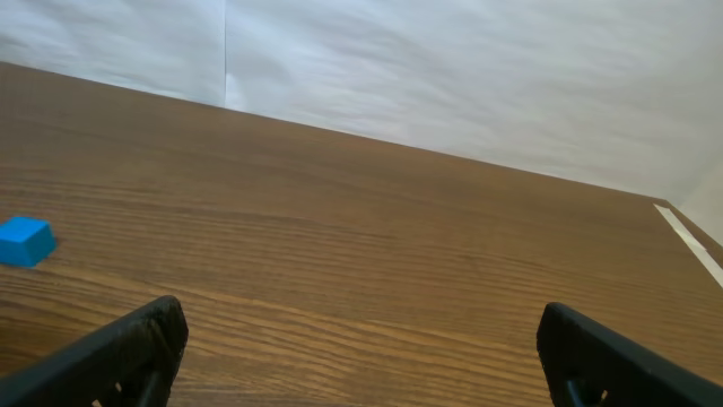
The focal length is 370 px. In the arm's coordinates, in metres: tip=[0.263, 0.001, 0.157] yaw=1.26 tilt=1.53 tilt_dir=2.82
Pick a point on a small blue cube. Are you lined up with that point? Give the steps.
Small blue cube: pixel (26, 235)
Spot straight below the gripper: below the picture
Error right in the picture: about -0.238 m
Error up in the picture: about 0.156 m
Picture right, in the arm's axes = (cos(yaw), sin(yaw)) = (cos(1.26), sin(1.26)) = (0.306, 0.952)
Picture up, in the arm's axes = (-sin(yaw), cos(yaw)) = (-0.952, 0.306)
Move = error right * picture right + error up * picture up = -0.238 * (0.306, 0.952) + 0.156 * (-0.952, 0.306) = (-0.221, -0.179) m
New position = tip + move = (0.263, 0.001) + (-0.221, -0.179) = (0.042, -0.178) m
Length of the move = sqrt((-0.221)^2 + (-0.179)^2) = 0.284 m
Lined up (within 0.02 m)? 0.284 >= 0.02, so no
